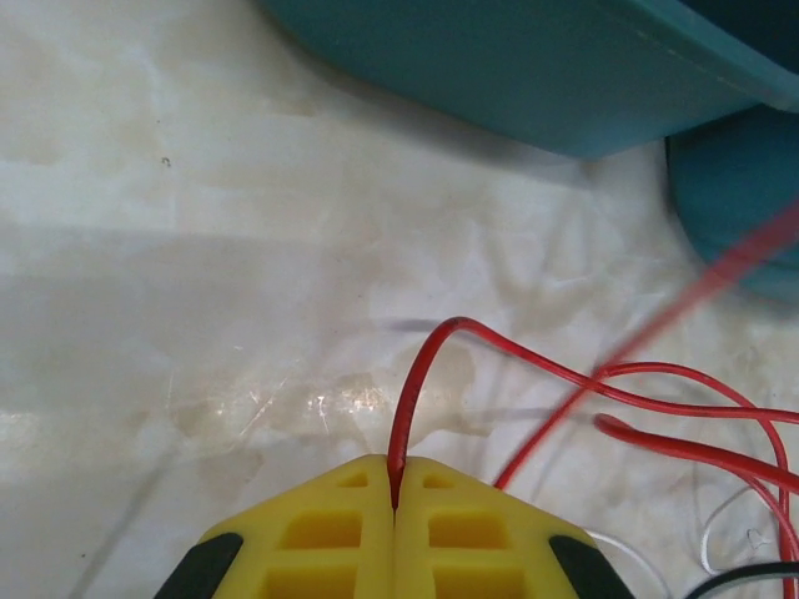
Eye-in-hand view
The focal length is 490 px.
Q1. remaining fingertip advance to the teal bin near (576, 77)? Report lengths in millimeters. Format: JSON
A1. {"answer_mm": 44}

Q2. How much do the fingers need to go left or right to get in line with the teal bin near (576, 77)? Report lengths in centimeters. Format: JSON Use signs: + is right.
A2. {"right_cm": 3.8}

